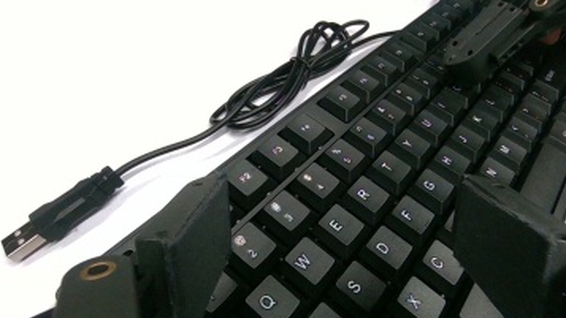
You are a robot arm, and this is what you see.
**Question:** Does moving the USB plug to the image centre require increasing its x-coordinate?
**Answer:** yes

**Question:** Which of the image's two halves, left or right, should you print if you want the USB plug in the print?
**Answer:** left

